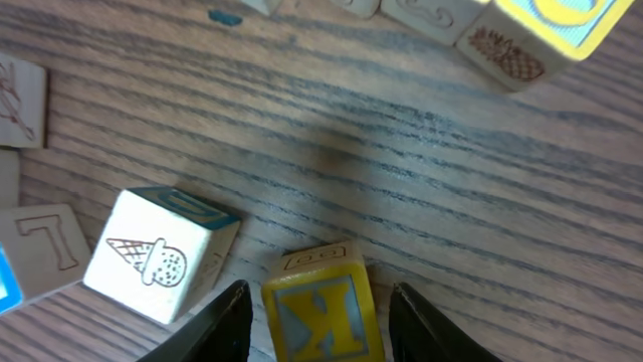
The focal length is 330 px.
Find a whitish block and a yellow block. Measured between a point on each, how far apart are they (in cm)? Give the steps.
Whitish block: at (160, 256), depth ≈ 9.2 cm
Yellow block: at (324, 314), depth ≈ 8.6 cm
Gap across the image ≈ 4.8 cm
Depth gap = 9.2 − 8.6 = 0.6 cm
Straight-line distance = √(gap across the image² + depth gap²) = √(4.8² + 0.6²) = 4.8 cm
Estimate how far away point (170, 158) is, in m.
0.12
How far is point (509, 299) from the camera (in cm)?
11.5
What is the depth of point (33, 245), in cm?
10.3
